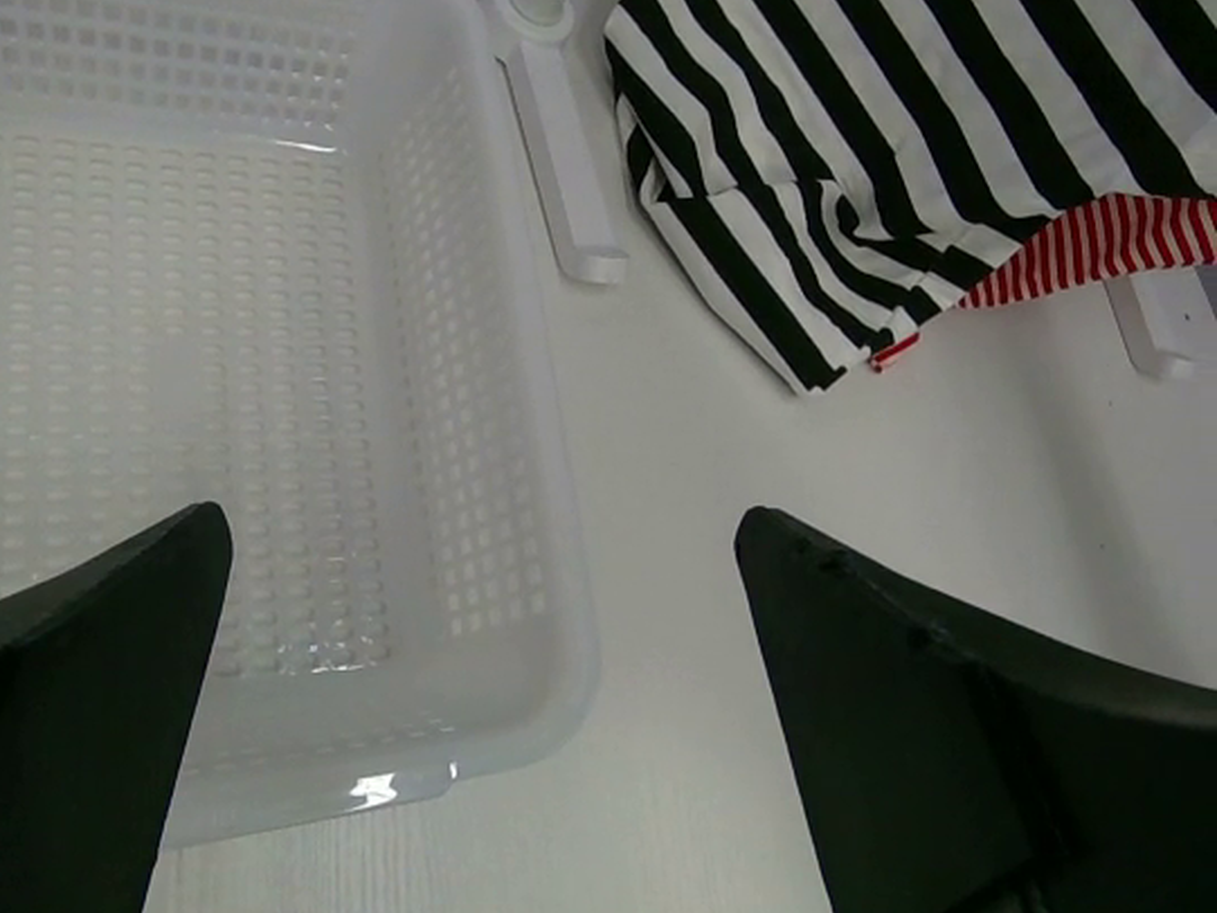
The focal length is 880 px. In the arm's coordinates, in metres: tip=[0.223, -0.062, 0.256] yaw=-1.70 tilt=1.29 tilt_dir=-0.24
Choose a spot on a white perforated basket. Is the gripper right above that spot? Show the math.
White perforated basket: at (149, 221)
Where the gripper would land: (277, 673)
Offset right in the picture ≈ -0.081 m
Offset up in the picture ≈ 0.201 m
Picture right, in the arm's axes = (cos(yaw), sin(yaw)) = (cos(-1.70), sin(-1.70)) = (-0.129, -0.992)
Picture up, in the arm's axes = (-sin(yaw), cos(yaw)) = (0.992, -0.129)
Move = offset right × picture right + offset up × picture up = -0.081 × (-0.129, -0.992) + 0.201 × (0.992, -0.129) = (0.210, 0.054) m
Goal = tip + move = (0.223, -0.062) + (0.210, 0.054) = (0.433, -0.008) m
Length of the move = √(0.210² + 0.054²) = 0.217 m
Lined up (within 0.02 m)? 0.217 ≥ 0.02, so no
